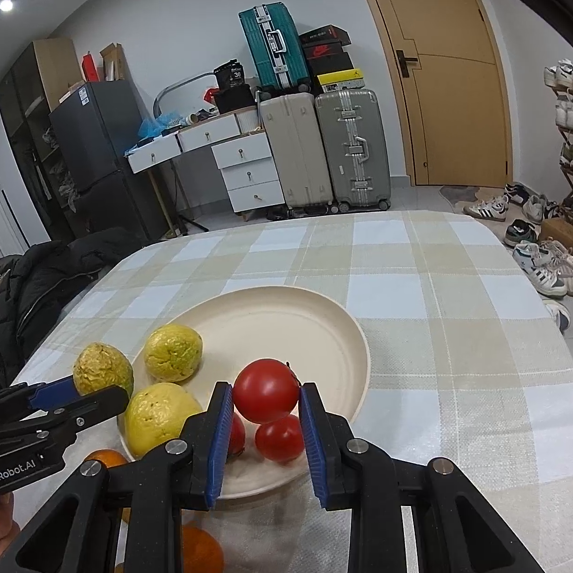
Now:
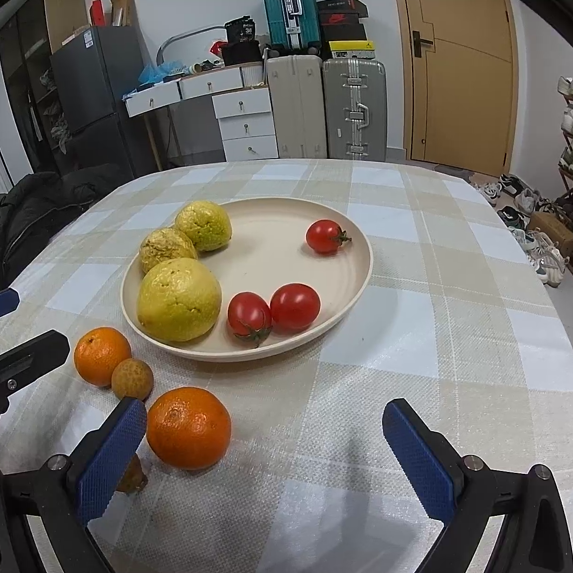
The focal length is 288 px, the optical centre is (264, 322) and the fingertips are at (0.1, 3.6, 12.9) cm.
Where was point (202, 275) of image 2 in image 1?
[181, 400]
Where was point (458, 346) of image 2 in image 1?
[465, 452]
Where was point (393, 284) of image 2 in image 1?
[398, 383]
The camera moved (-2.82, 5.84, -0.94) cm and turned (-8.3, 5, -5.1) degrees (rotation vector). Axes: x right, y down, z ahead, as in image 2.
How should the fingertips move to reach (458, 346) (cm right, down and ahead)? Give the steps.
In image 1: (465, 452)
Lens distortion: too large to triangulate
Depth by eye ≈ 17.6 cm
Right of the camera ≈ 14.2 cm
Down from the camera ≈ 1.8 cm
Offset = (right, down, depth) - fingertips = (14.2, 1.8, 17.6) - (0.1, 3.6, 12.9) = (14.1, -1.8, 4.7) cm
Between the fingers? no
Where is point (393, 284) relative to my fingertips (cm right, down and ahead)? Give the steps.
In image 1: (398, 383)
Lens distortion: too large to triangulate
Depth by eye ≈ 22.8 cm
Right of the camera ≈ 11.1 cm
Down from the camera ≈ -3.3 cm
Offset = (right, down, depth) - fingertips = (11.1, -3.3, 22.8) - (0.1, 3.6, 12.9) = (11.0, -6.9, 9.9) cm
Between the fingers? no
